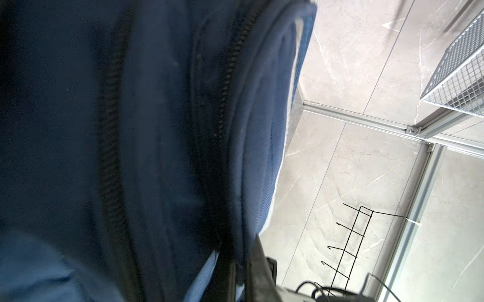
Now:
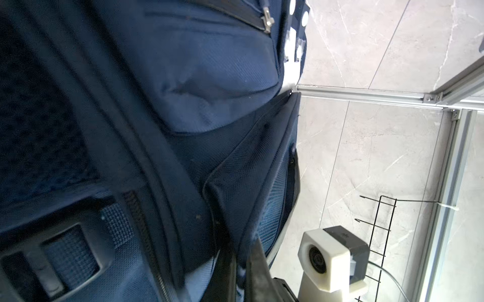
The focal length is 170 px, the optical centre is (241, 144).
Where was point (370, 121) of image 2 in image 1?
[361, 142]
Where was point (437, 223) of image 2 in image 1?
[403, 234]
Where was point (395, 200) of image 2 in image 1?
[372, 211]
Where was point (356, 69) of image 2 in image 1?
[352, 96]
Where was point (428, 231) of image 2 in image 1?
[395, 241]
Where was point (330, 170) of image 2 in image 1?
[321, 178]
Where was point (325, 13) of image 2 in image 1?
[330, 51]
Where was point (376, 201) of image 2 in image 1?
[357, 210]
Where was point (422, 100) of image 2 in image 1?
[405, 130]
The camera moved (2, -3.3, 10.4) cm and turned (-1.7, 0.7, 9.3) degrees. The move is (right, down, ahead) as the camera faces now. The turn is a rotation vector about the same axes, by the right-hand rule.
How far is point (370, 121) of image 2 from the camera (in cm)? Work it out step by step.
Match in image 1: (361, 142)
Lens distortion: small
Corrected for the turn = (361, 142) rotated by (1.7, -0.7, -9.3) degrees = (356, 118)
Shift in x = 356 - 370 = -14 px
Pixels from centre = 356 - 241 = 115 px
Depth = (focal length × move right - pixels from centre × move ahead) / shift = (170 × 2 - 115 × 10.4) / (-14) = (340 - 1196) / (-14) = -856 / (-14) = 61.1 cm
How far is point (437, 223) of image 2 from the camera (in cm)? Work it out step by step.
Match in image 1: (403, 234)
Lens distortion: small, but non-square pixels can throw off triangulation
Depth ≈ 48.8 cm
